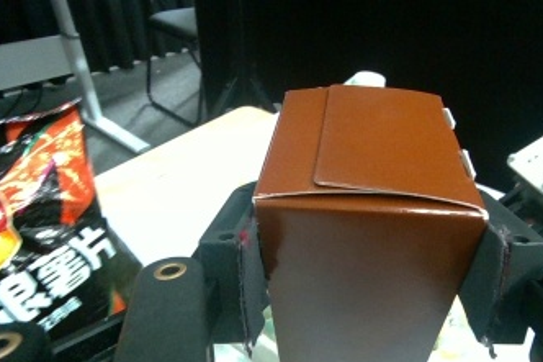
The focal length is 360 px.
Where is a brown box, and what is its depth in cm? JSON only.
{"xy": [370, 212], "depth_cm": 7.9}
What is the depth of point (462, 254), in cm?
8.5
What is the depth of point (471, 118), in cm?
119.7
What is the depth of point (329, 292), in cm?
9.6
